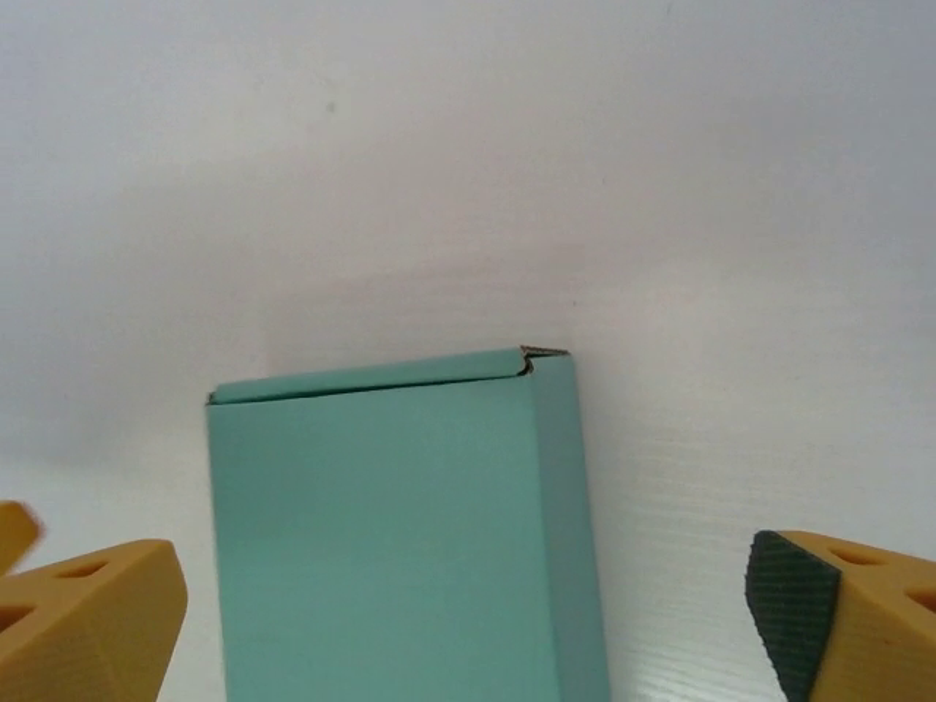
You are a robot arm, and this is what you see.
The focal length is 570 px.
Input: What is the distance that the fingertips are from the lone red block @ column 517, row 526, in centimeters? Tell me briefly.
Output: I can't answer that: there isn't a lone red block in the photo.
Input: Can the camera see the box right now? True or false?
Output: True.
